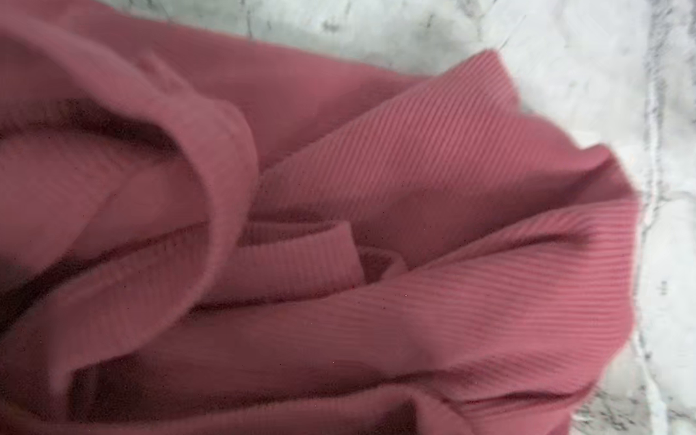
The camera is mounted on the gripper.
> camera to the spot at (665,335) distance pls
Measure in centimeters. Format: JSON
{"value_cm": 16.0}
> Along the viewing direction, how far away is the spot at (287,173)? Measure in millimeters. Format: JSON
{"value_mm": 114}
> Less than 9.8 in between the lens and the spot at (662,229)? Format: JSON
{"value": true}
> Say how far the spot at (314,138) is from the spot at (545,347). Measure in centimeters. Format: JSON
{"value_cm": 8.2}
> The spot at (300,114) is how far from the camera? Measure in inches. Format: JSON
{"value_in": 5.2}
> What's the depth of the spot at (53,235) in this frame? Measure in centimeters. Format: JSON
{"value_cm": 8.7}
